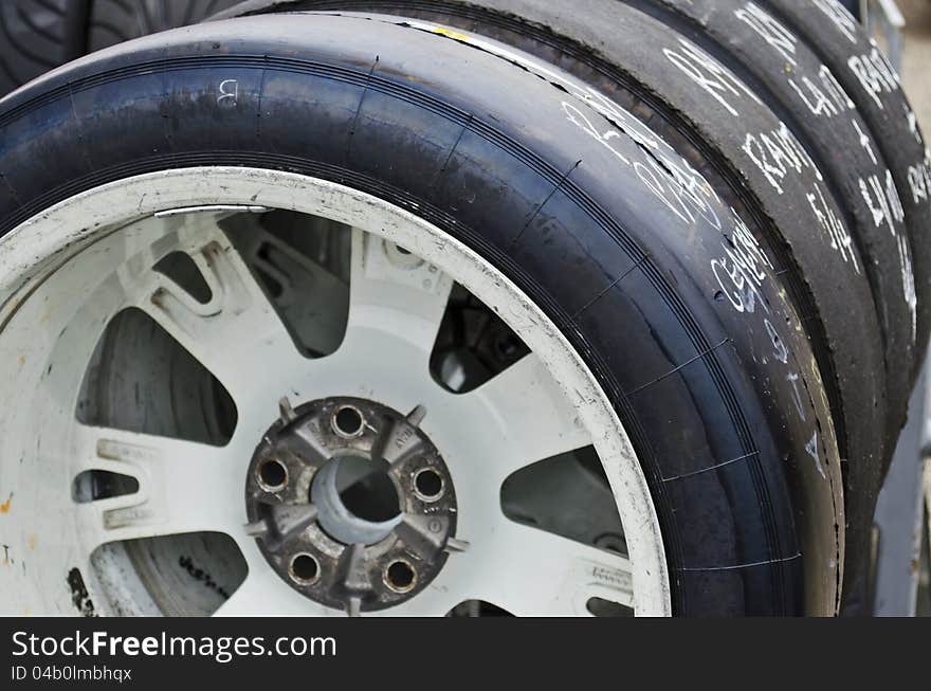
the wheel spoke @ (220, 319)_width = 3 inches
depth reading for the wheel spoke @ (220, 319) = 46 inches
